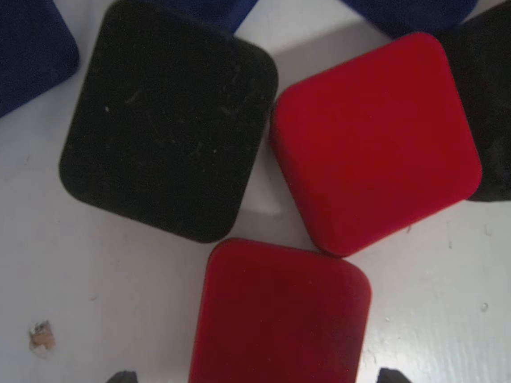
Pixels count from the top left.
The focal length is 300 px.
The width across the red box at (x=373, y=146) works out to 6 centimeters.
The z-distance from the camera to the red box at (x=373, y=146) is 10 centimeters.
